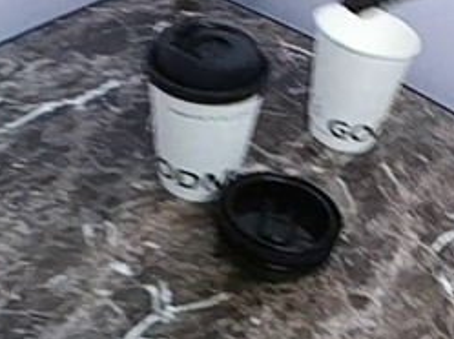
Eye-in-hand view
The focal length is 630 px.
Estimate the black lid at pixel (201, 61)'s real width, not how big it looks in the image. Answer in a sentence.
The black lid at pixel (201, 61) is approximately 8.1 centimeters in width.

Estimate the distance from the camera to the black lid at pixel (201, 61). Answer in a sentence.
The black lid at pixel (201, 61) sits 39.8 centimeters from the camera.

